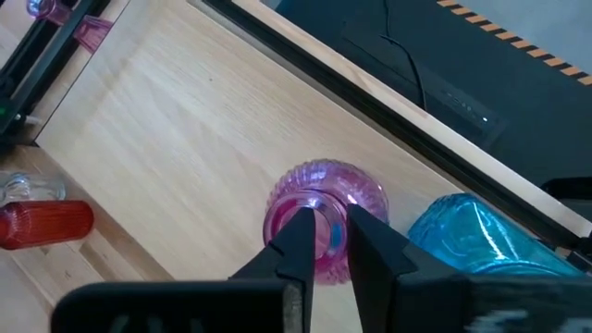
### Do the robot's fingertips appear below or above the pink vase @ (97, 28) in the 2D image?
below

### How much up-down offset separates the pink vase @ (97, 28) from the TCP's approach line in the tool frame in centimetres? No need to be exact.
9 up

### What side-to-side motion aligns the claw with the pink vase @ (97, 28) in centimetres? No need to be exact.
26 left

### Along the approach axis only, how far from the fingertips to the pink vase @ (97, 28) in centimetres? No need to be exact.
30

